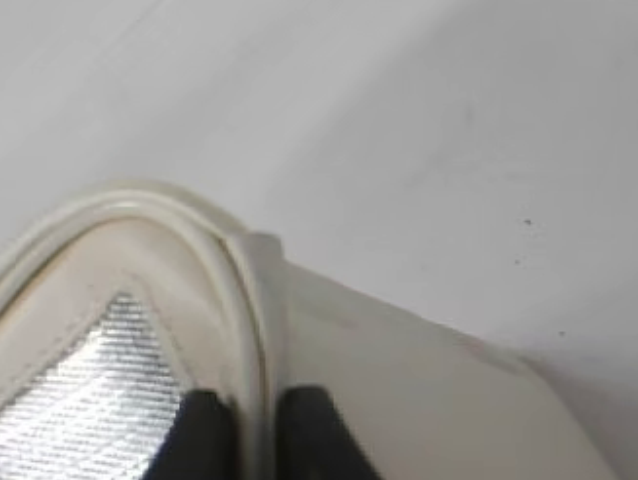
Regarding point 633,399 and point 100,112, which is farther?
point 100,112

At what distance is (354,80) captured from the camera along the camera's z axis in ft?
1.112

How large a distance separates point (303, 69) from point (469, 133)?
3.01 inches

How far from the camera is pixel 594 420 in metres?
0.260

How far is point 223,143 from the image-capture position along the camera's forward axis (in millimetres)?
366

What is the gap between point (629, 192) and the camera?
0.895ft

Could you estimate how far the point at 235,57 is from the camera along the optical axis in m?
0.375

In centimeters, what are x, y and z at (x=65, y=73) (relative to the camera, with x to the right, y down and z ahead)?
(-11.6, -7.6, 43.4)

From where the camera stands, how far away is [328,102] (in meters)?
0.343

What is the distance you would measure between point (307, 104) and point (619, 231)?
0.411ft

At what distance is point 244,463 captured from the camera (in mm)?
106

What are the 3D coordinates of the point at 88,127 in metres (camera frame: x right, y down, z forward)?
(-0.100, -0.049, 0.414)

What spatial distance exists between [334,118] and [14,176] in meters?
0.174

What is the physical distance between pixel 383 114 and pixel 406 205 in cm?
3.6

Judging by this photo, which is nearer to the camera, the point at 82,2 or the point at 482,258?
the point at 482,258

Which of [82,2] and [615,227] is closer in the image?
[615,227]

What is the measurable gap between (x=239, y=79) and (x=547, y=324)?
0.160 metres

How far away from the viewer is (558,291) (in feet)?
0.906

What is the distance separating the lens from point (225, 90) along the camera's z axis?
1.223 feet

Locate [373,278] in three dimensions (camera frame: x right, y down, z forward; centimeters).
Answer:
(1.8, 1.2, 31.2)

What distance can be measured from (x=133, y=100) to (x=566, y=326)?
21.4cm
